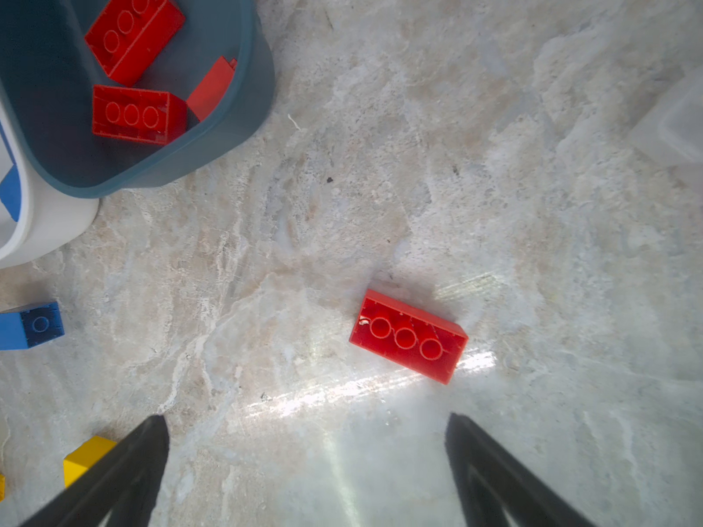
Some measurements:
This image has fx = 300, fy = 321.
If someone behind the camera can't find the red lego near 407,335, should I say check to the right or left of the blue lego near 9,191?
=> right
If crop_x is updated from the red lego near 407,335's center x to the blue lego near 9,191's center x, does the crop move toward the right or left?
=> left
